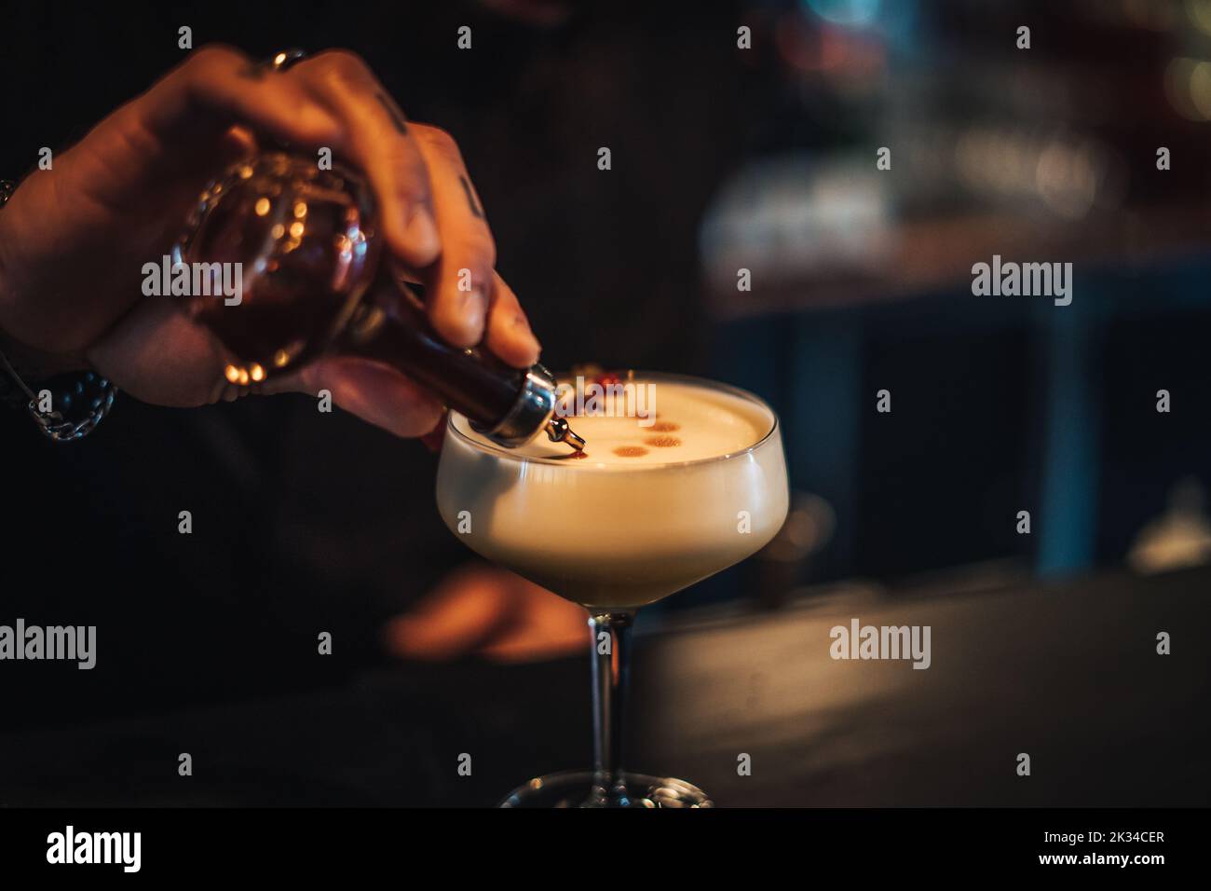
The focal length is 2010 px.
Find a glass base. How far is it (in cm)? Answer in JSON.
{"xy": [601, 797], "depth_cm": 55.6}
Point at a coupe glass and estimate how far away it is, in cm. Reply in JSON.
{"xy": [616, 557], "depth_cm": 52.6}
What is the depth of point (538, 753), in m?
0.58
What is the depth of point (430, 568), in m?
0.81
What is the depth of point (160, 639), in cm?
77.4
